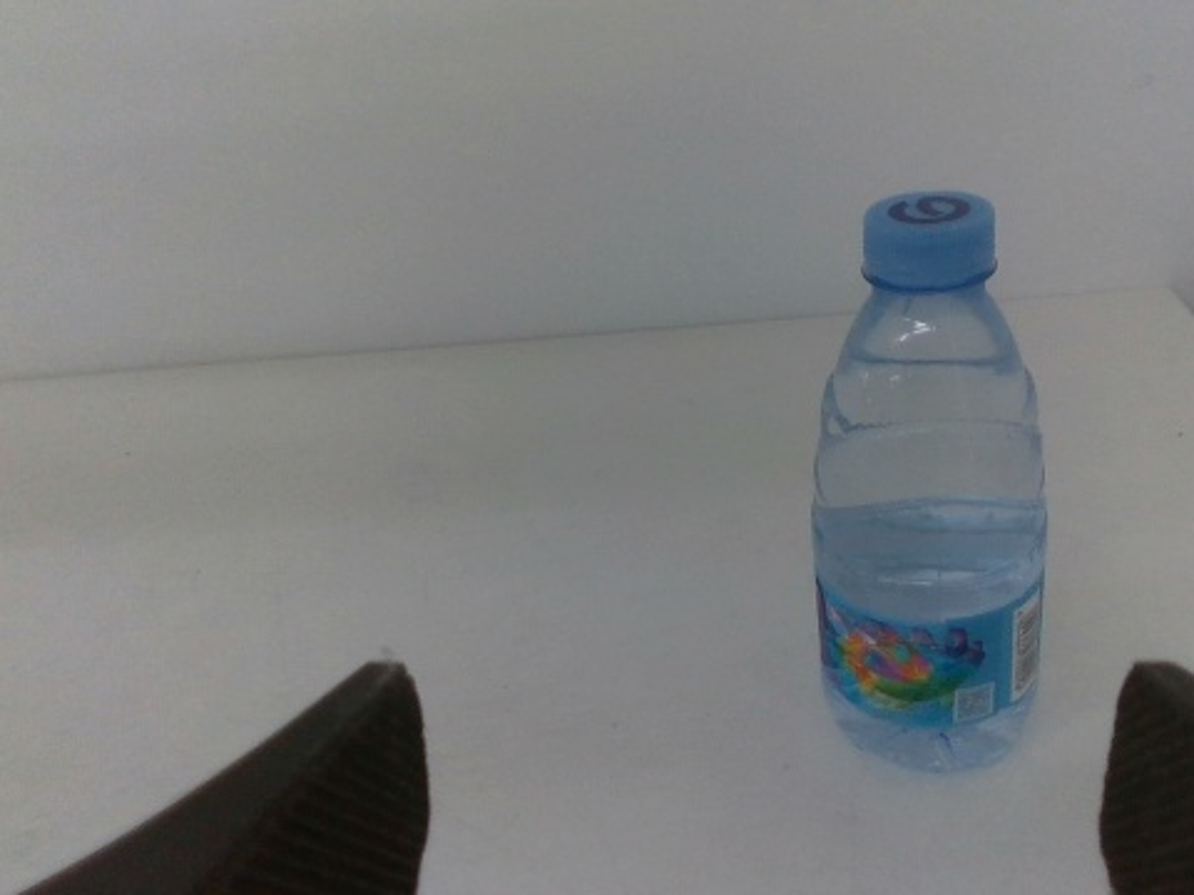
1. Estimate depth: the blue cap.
0.253 m or so.
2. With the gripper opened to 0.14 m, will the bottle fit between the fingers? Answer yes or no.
yes
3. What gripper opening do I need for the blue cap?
Around 0.029 m, I'd say.
